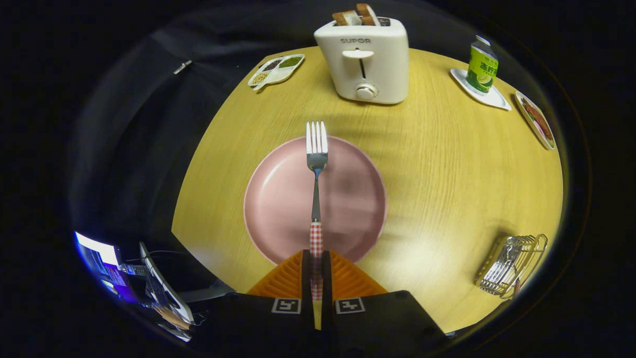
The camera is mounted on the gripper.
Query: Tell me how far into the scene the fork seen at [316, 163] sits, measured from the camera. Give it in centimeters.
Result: 17.9 centimeters
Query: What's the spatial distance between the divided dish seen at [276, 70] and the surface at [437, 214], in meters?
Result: 0.544 meters
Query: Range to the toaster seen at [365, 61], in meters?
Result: 0.171 meters
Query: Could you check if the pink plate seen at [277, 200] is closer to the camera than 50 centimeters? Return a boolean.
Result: true
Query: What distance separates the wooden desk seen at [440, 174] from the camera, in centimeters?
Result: 19.4 centimeters
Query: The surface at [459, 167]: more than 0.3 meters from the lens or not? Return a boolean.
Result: false
